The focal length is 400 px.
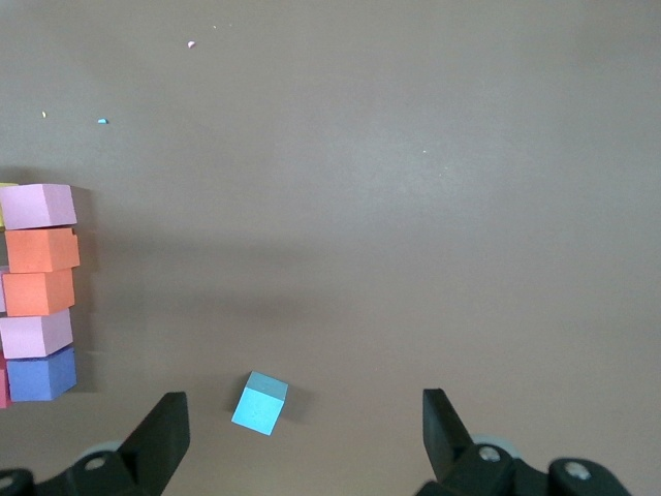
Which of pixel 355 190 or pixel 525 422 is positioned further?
pixel 525 422

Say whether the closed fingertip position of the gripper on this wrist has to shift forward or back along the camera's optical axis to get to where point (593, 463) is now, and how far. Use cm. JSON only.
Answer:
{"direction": "back", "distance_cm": 6.5}

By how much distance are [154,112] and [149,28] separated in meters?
0.118

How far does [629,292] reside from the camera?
0.622 metres

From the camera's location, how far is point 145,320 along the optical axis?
62.5cm

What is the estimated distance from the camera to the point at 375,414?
644mm

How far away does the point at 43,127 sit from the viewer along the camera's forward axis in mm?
590

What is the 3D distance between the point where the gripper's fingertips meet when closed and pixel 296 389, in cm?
50.4

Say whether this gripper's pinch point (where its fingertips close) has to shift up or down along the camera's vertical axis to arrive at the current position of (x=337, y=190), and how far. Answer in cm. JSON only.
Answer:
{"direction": "up", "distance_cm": 14.8}

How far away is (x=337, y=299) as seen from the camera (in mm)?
621

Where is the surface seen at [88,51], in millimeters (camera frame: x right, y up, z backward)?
(-357, 289, -577)

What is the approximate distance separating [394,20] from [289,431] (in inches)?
25.67

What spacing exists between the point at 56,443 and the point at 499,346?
0.734 m

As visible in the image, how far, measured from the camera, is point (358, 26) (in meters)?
0.576

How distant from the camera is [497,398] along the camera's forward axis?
0.641 metres

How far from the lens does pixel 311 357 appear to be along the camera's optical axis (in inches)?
24.88

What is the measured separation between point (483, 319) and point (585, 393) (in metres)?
0.211

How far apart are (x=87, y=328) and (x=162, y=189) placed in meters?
0.253

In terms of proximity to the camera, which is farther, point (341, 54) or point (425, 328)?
point (425, 328)

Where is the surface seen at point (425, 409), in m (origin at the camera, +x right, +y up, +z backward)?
(0.036, -0.063, -0.157)

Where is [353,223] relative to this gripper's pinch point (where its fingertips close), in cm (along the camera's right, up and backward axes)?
(4.3, 9.9, -44.4)

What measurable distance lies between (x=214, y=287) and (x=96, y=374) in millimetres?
241

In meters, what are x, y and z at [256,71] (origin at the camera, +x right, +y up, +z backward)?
(-0.111, 0.260, -0.582)

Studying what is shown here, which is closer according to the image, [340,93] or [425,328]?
[340,93]

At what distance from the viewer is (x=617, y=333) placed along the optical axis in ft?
2.066
